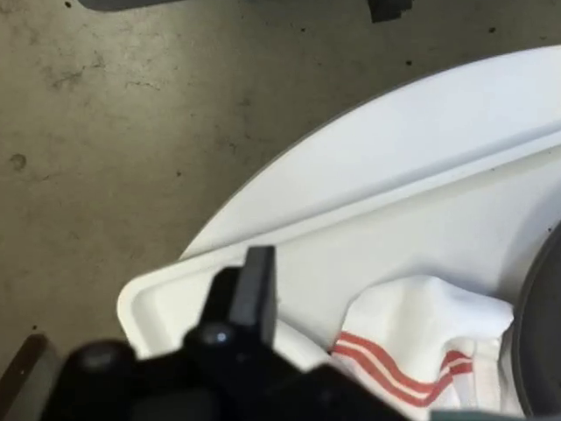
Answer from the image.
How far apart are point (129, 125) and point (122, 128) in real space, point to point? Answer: My estimate is 1.4 cm.
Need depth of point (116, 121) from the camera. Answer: Looks like 128.3 cm.
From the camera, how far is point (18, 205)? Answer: It's roughly 134.8 cm from the lens.
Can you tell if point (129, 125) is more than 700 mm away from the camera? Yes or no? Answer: Yes
